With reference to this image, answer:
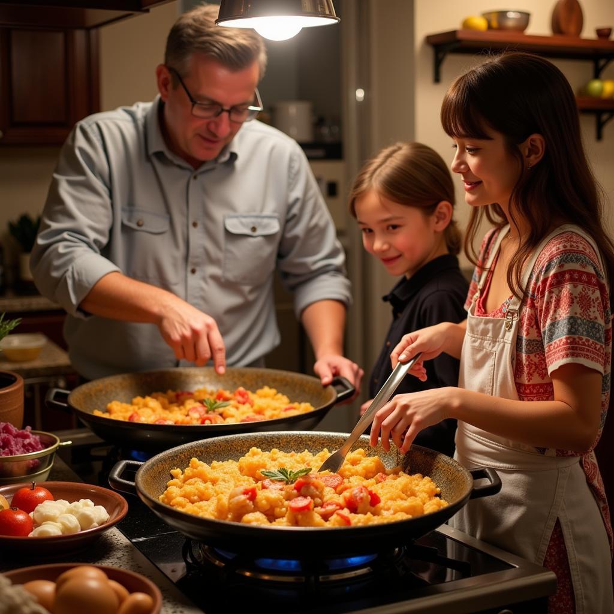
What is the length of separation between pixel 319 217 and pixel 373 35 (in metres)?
1.93

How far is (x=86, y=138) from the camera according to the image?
2.28 m

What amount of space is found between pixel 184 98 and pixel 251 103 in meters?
0.18

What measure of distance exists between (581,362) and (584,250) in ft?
0.65

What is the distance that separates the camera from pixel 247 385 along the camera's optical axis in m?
2.04

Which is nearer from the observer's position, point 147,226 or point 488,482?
point 488,482

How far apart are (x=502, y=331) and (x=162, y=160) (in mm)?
1234

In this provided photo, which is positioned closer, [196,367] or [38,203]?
[196,367]

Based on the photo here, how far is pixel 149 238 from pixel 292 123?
261 cm

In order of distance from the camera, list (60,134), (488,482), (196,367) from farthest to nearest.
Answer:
(60,134) > (196,367) > (488,482)

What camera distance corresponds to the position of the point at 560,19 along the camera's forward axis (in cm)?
401

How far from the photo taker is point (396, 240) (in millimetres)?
2031

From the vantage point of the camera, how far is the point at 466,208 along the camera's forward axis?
146 inches

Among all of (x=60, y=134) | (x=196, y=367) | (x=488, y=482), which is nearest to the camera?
(x=488, y=482)

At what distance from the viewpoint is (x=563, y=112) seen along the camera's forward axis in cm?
143

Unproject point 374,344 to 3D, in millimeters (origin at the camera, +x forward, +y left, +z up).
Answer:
(4305, -353, -196)

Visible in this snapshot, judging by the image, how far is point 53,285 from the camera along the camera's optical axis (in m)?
2.15

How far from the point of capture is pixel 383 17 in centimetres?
408

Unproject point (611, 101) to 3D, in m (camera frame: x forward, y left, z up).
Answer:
(4.05, -1.50, 1.02)

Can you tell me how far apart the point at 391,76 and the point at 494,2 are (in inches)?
24.0

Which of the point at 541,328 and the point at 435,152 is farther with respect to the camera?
the point at 435,152

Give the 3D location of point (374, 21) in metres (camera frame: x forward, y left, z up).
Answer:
(4.09, -0.34, 1.42)

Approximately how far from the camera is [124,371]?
2326 mm
